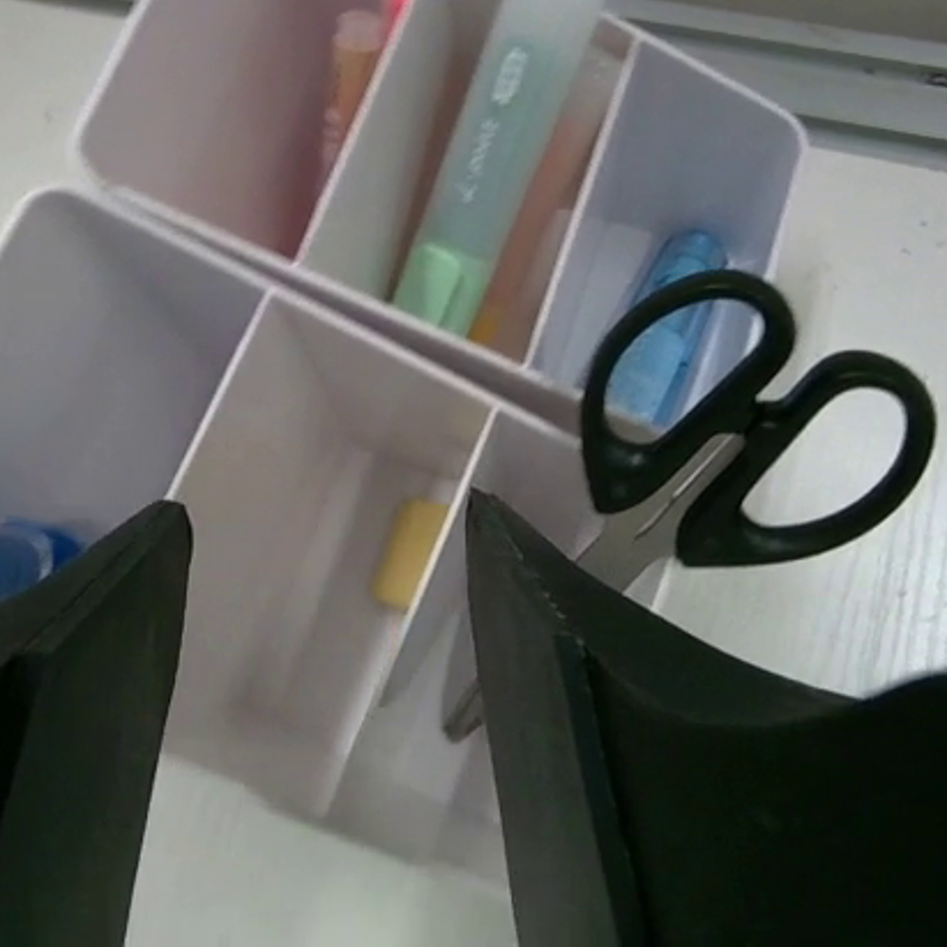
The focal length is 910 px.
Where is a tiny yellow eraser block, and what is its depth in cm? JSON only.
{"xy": [418, 519], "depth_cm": 28.0}
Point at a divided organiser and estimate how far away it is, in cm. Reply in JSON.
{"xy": [203, 116], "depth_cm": 21.9}
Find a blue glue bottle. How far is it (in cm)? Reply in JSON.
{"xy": [648, 381], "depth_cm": 27.3}
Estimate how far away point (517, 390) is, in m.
0.207
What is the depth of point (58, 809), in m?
0.082
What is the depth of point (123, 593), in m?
0.105
